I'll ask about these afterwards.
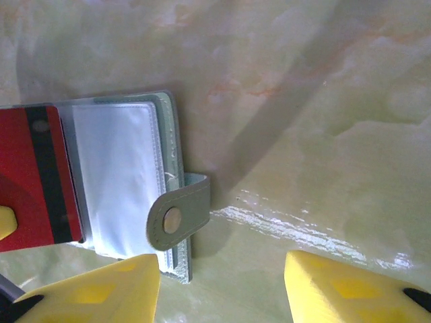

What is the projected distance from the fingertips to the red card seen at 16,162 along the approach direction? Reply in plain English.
6.9 centimetres along the approach axis.
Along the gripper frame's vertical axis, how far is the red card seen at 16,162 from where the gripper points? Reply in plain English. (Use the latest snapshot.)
0.9 centimetres up in the wrist view.
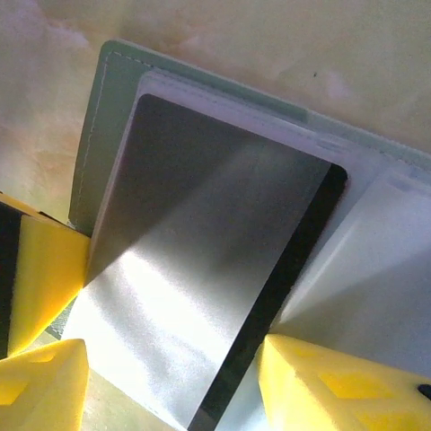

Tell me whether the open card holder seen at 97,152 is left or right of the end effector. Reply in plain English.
Left, I think.
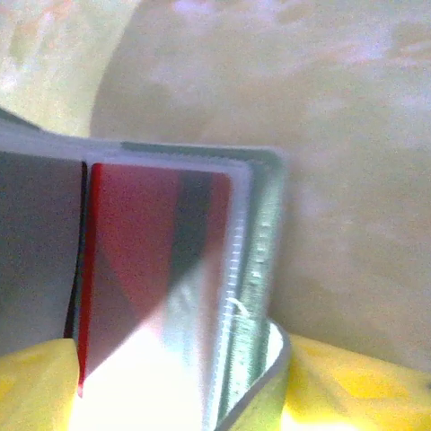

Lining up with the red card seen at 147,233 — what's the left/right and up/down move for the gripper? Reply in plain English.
Translate 0.8 centimetres to the left and 2.0 centimetres up.
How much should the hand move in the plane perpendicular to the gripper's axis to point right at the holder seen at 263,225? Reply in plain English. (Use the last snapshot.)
2.5 centimetres to the right and 3.0 centimetres up, roughly.
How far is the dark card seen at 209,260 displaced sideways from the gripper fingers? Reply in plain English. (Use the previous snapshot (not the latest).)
Around 0.9 centimetres to the right.
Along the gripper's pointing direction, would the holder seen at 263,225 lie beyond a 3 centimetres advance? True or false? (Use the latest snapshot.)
false
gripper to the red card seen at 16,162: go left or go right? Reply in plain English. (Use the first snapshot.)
Confirmed: left.
